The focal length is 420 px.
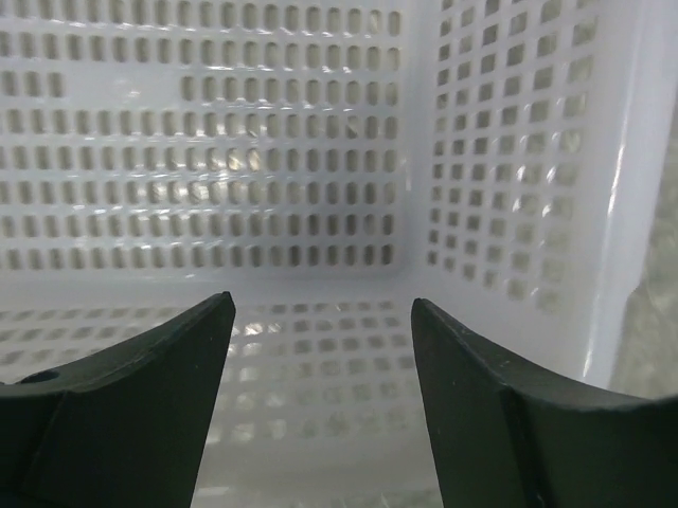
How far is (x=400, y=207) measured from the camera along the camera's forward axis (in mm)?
218

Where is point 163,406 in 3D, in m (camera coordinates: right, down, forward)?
(-0.039, 0.034, 0.093)

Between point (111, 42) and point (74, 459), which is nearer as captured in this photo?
point (74, 459)

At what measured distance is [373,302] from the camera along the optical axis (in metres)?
0.23

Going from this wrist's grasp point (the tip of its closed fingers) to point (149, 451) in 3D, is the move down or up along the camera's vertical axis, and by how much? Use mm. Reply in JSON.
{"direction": "down", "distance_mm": 24}

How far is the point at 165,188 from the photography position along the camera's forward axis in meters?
0.20

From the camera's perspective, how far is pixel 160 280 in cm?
21.2

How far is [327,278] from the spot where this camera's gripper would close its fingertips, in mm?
73

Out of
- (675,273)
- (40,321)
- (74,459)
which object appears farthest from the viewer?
(675,273)

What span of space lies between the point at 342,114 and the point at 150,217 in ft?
0.35

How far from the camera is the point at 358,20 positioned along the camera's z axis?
197mm

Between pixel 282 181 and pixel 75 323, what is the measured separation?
0.421 feet

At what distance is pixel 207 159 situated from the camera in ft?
0.67

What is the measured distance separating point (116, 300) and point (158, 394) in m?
0.14

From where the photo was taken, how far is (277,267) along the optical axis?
21.7cm

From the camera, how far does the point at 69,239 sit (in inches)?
8.01

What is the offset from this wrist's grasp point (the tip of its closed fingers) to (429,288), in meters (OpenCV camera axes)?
(0.055, -0.001, 0.074)

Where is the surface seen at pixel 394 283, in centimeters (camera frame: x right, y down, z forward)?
(3.1, 1.4, 22.6)

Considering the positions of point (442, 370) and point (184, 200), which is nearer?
point (442, 370)

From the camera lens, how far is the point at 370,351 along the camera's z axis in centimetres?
22.3

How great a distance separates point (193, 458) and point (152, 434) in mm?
30

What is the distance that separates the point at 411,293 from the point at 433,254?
26 mm

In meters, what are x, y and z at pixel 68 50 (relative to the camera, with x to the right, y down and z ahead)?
(-0.122, -0.094, 0.186)

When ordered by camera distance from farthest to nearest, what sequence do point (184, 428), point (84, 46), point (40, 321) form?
1. point (40, 321)
2. point (84, 46)
3. point (184, 428)

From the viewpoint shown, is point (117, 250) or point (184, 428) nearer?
point (184, 428)

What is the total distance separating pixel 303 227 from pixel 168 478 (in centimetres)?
13.7

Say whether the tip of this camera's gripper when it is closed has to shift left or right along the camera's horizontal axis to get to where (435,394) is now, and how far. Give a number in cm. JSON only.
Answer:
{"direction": "right", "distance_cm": 3.3}
